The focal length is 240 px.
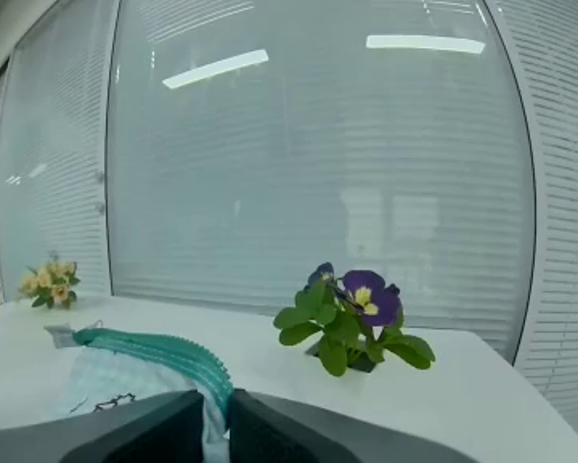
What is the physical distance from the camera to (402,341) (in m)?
0.182

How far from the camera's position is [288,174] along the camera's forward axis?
529 millimetres

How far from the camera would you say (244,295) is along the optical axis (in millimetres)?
552

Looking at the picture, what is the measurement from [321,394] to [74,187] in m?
0.917

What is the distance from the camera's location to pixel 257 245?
1.793 feet

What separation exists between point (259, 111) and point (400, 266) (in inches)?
17.33

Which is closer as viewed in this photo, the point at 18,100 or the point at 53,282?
the point at 53,282

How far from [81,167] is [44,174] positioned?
0.932 ft

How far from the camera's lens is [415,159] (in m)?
0.486

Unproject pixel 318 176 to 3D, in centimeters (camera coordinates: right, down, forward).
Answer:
(6.3, -11.4, 51.9)

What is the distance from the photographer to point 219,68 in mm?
547

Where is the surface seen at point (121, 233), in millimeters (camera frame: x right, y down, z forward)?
(-480, -7, 596)

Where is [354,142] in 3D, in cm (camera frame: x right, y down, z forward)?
(13.5, -18.0, 50.6)

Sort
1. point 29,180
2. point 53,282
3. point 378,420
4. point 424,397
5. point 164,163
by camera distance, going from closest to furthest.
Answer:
point 378,420
point 424,397
point 53,282
point 164,163
point 29,180

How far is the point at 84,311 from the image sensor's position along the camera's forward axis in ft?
1.399

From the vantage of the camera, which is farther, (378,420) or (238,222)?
(238,222)

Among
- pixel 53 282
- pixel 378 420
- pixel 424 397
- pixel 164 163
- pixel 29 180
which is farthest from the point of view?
pixel 29 180

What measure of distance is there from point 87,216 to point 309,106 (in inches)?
28.21

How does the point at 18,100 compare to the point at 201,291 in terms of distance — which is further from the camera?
the point at 18,100

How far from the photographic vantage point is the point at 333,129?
0.512 m

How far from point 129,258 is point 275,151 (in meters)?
0.495

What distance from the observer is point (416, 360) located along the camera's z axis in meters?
0.170

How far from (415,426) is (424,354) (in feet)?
0.329
